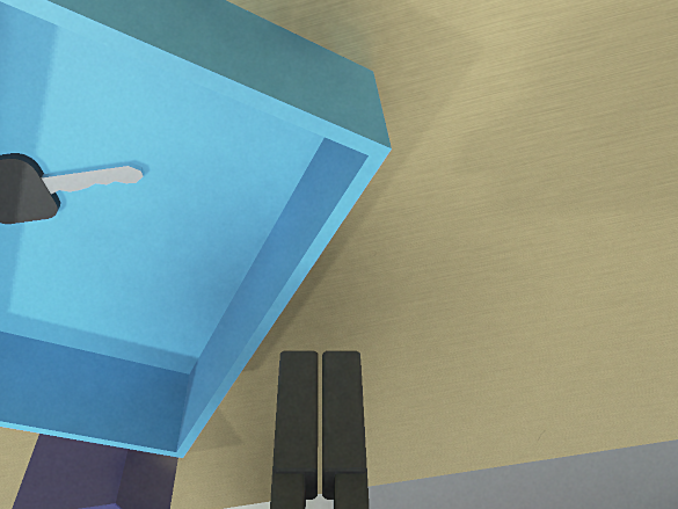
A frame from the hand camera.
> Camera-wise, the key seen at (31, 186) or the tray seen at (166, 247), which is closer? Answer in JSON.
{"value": "key"}
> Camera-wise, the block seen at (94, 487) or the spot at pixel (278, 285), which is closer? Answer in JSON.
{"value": "spot at pixel (278, 285)"}
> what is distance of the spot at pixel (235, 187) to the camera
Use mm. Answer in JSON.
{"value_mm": 171}
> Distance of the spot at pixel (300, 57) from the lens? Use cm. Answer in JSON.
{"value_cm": 13.3}
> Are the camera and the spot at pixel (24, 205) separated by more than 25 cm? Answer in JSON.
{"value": false}
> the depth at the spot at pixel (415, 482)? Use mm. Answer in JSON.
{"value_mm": 1761}
